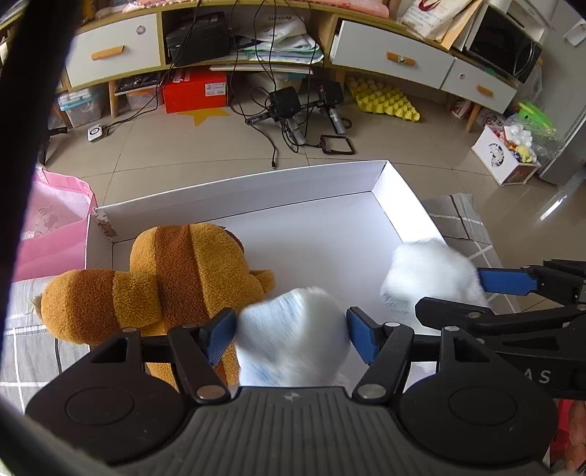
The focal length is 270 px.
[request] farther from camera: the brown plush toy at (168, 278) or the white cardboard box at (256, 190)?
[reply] white cardboard box
